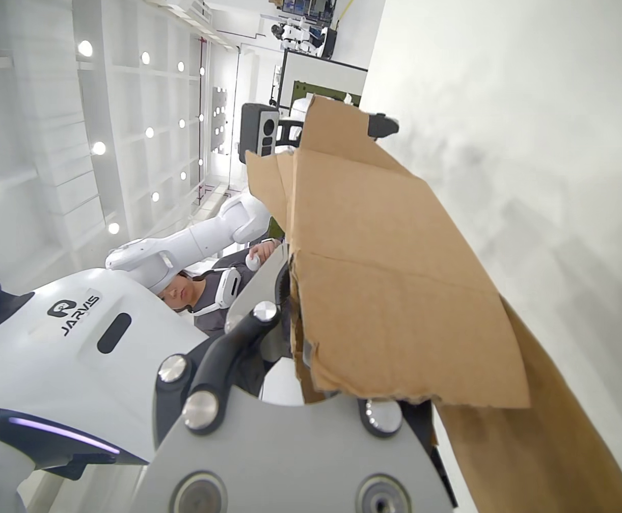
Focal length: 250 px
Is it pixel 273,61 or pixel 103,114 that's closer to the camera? Pixel 103,114
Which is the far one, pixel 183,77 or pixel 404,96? Pixel 183,77
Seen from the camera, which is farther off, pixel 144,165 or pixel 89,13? Pixel 144,165
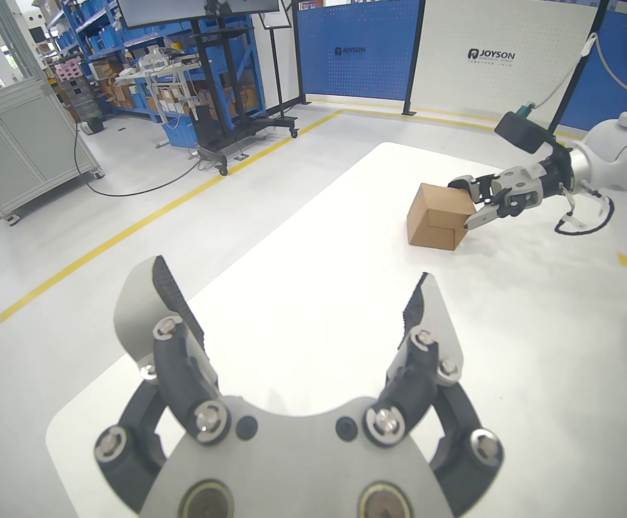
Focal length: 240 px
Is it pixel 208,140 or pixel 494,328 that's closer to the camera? Pixel 494,328
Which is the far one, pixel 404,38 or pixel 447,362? Pixel 404,38
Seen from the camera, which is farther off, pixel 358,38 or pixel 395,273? Pixel 358,38
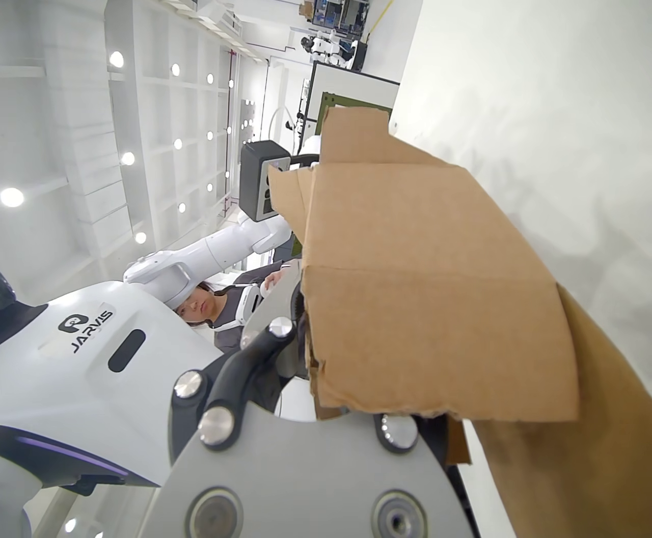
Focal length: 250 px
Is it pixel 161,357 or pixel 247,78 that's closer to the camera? Pixel 161,357
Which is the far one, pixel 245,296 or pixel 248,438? Pixel 245,296
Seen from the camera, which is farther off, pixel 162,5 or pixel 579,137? Pixel 162,5
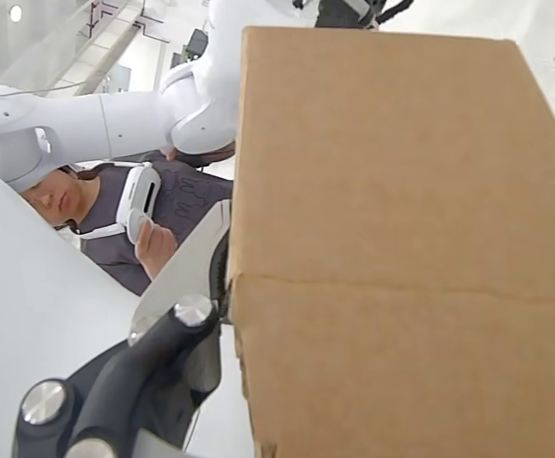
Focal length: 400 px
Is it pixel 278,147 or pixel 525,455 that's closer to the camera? Pixel 525,455
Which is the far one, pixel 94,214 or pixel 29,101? Pixel 94,214
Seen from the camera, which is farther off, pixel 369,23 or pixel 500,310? Pixel 369,23
